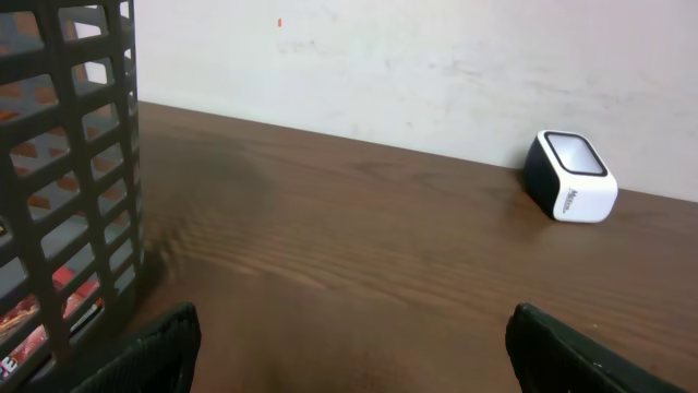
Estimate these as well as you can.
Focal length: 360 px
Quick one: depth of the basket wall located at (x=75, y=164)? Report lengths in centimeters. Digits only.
16.5
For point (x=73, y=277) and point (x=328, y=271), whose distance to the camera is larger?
point (x=328, y=271)
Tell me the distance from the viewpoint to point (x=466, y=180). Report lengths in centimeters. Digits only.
54.5
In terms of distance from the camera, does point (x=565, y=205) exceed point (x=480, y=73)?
No
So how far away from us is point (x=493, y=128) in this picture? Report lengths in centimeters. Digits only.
58.1
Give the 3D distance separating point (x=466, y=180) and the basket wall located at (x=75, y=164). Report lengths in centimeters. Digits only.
48.9
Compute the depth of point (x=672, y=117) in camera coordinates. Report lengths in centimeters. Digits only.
53.9
